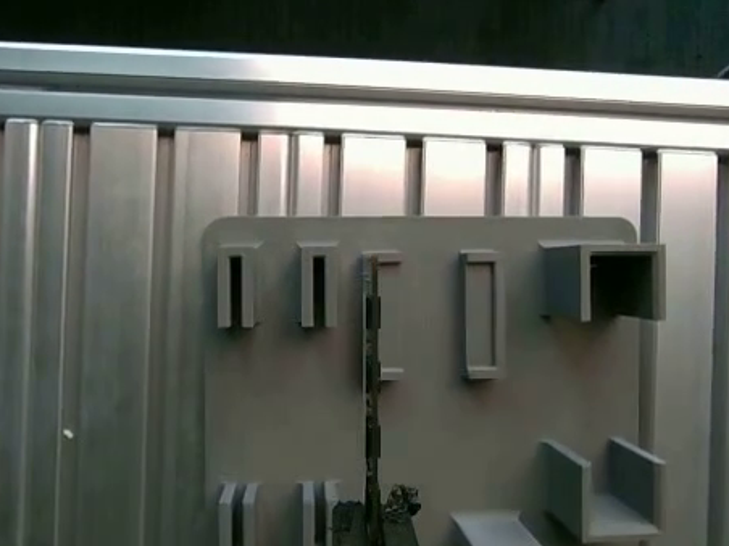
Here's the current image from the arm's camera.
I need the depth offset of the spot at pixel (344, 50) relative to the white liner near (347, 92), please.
no white liner in view
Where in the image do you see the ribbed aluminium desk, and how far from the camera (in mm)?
(58, 350), 291 mm
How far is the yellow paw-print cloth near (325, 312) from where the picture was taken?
not in view
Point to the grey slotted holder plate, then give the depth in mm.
(428, 414), 305 mm
